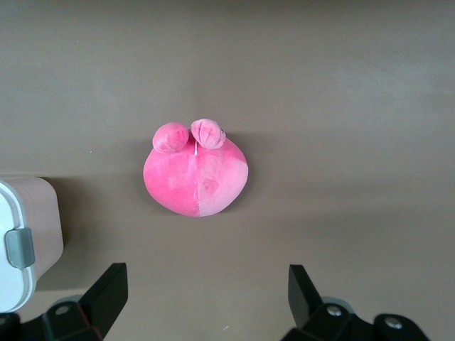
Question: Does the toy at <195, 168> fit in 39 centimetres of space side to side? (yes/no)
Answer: yes

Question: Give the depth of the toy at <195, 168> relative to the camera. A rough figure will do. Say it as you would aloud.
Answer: forty-four centimetres

